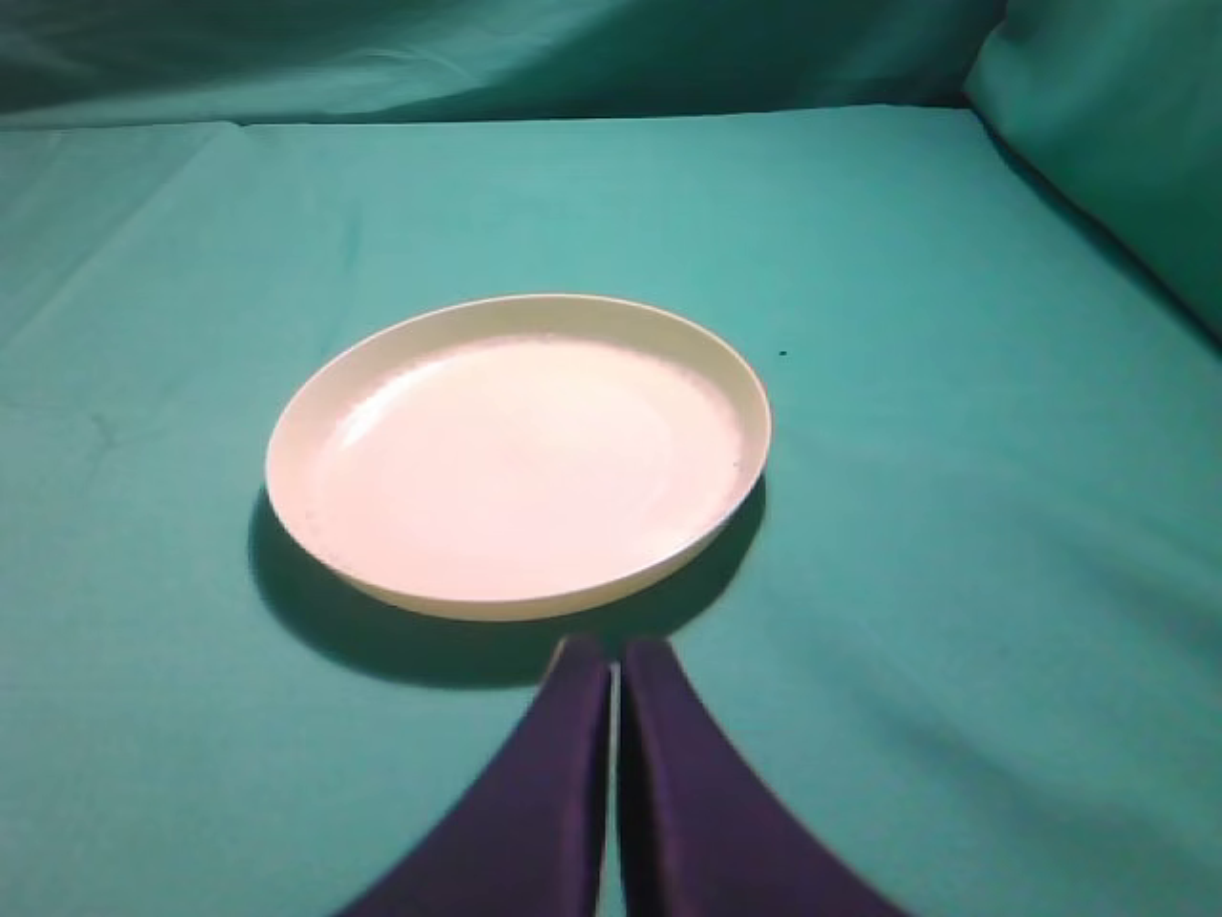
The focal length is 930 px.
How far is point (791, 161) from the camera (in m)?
0.585
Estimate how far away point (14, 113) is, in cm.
72.7
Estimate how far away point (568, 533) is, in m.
0.324
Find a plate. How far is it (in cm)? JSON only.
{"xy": [518, 449], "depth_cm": 36.4}
